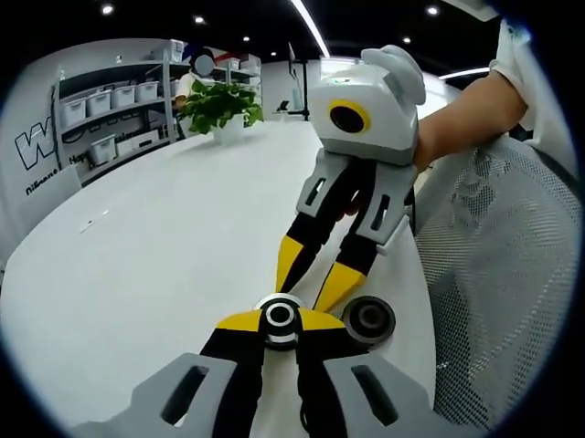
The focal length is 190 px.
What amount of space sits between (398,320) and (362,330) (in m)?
0.05

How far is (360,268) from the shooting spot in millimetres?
119

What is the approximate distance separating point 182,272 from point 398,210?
0.20 metres

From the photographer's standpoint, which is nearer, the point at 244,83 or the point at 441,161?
the point at 441,161

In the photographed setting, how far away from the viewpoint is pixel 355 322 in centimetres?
11.6

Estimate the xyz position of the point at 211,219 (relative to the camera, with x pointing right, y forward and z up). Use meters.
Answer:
(-0.109, 0.259, 0.004)

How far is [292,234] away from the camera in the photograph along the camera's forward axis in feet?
0.51

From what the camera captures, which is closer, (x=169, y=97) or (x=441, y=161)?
(x=441, y=161)

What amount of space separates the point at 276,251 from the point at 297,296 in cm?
6.1

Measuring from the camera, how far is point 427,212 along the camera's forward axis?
0.799 feet

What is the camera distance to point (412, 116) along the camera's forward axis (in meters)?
0.10

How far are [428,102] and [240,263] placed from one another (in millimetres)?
6446

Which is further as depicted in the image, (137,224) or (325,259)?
(137,224)

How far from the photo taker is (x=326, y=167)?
158mm

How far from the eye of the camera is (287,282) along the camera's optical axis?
146 millimetres

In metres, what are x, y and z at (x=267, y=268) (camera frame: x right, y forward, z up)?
(-0.021, 0.185, -0.046)

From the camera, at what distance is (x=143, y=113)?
180.2 cm

